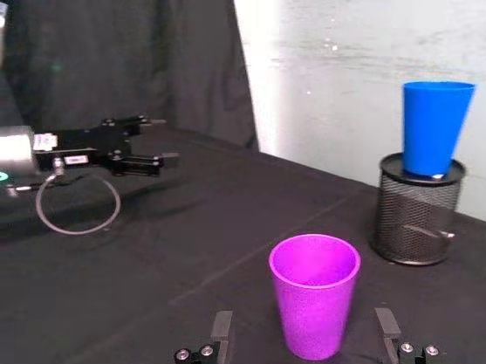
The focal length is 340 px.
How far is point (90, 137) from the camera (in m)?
0.400
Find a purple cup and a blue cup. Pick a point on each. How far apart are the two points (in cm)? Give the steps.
Purple cup: pixel (315, 266), depth ≈ 28.3 cm
Blue cup: pixel (434, 105), depth ≈ 29.8 cm
Difference in the image plane ≈ 17.4 cm
Depth difference = 29.8 - 28.3 = 1.5 cm
Distance = sqrt(difference in the image plane^2 + depth difference^2) = sqrt(17.4^2 + 1.5^2) = 17.5 cm
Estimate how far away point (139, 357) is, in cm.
27.1
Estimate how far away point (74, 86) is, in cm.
75.6
